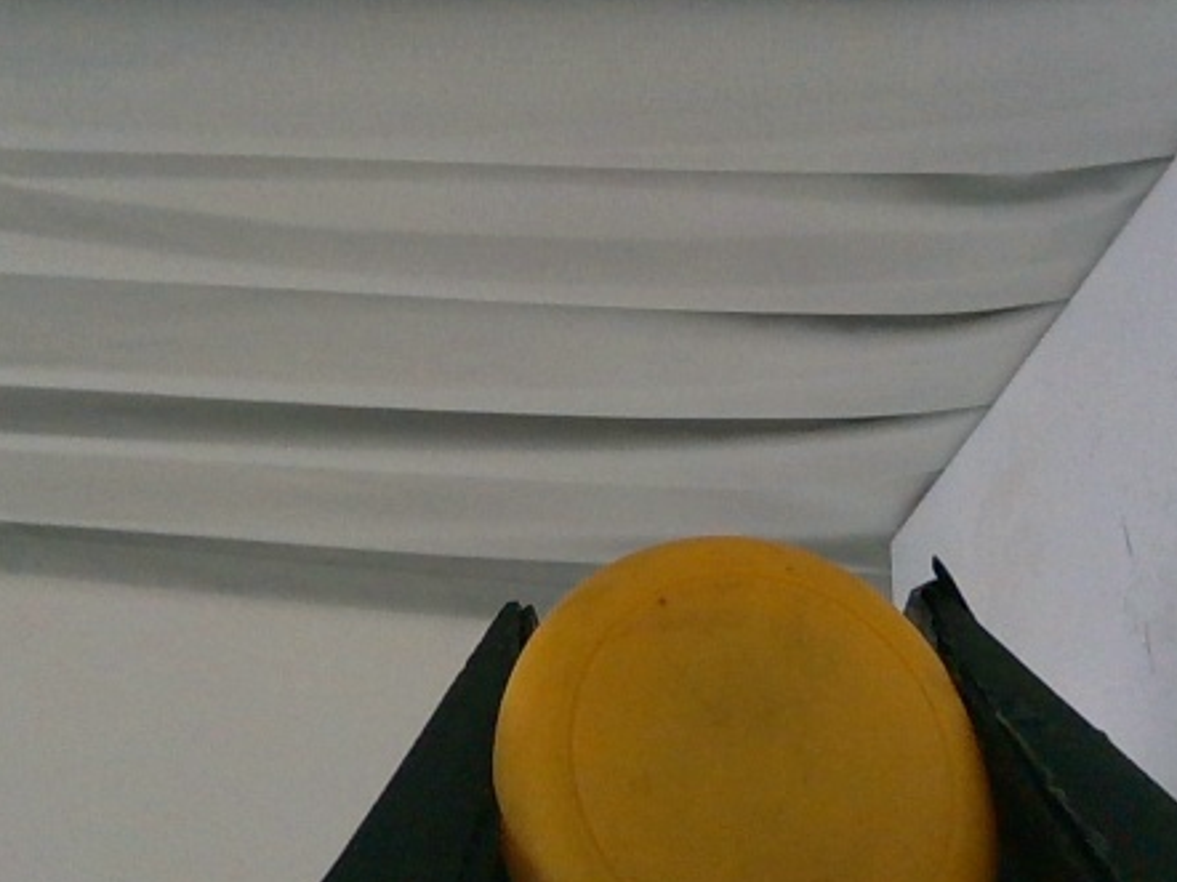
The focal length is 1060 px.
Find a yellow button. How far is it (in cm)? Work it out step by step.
Location: (738, 771)
Edges: (496, 771), (981, 771)
Apparent size = 981 − 496 = 485 px
True size ≈ 3.3 cm
Distance = focal length × true size / apparent size = 1060 × 3.3 / 485 = 7.2 cm
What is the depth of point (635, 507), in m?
0.788
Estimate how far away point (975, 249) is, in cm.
51.2
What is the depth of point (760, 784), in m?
0.071
